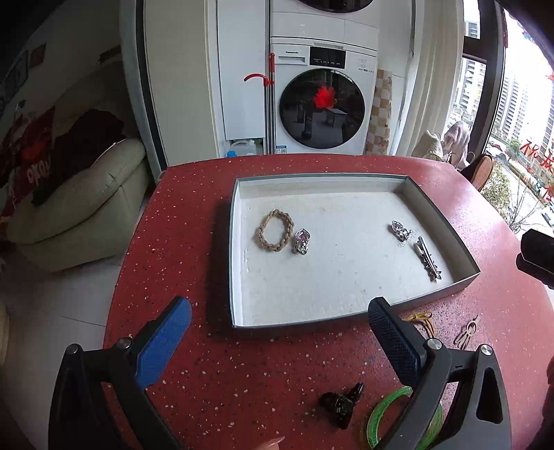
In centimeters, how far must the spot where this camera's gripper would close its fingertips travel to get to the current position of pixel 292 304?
7.6

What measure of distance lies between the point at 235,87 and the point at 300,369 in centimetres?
120.4

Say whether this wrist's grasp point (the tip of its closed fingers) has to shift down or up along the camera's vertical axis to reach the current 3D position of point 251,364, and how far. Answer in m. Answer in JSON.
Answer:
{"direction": "down", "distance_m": 0.076}

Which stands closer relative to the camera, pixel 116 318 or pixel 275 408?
pixel 275 408

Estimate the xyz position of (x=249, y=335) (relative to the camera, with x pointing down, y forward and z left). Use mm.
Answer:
(84, 167, 25)

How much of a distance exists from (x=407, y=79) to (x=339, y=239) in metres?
1.551

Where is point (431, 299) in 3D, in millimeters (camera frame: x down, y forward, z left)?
(66, 178, -161)

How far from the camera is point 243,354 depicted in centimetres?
16.8

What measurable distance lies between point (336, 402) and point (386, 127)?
1.474m

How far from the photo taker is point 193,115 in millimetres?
737

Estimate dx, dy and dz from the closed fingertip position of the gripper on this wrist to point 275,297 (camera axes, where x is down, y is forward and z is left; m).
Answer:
(0.024, 0.074, 0.003)

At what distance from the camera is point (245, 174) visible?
37.2cm

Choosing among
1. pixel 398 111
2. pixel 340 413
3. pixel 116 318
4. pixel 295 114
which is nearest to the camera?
pixel 340 413

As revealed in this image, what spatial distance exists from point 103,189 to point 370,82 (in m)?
1.380

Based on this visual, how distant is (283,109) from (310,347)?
3.748 ft

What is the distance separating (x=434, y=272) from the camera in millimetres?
211

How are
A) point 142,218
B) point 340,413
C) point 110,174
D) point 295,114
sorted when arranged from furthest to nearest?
point 295,114, point 110,174, point 142,218, point 340,413

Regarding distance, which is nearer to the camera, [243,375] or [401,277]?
[243,375]

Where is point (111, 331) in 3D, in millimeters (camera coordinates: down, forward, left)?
(106, 168, 189)

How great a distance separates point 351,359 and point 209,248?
0.658 ft

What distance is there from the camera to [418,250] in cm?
24.1

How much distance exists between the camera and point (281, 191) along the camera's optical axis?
0.311m

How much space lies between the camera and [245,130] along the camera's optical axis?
110.8cm

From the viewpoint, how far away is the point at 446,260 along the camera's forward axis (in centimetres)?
22.8

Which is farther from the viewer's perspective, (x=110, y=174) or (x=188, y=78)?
(x=188, y=78)

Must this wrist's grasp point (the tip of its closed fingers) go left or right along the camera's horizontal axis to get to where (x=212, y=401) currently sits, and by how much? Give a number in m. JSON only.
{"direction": "left", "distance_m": 0.057}

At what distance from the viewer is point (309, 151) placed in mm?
1208
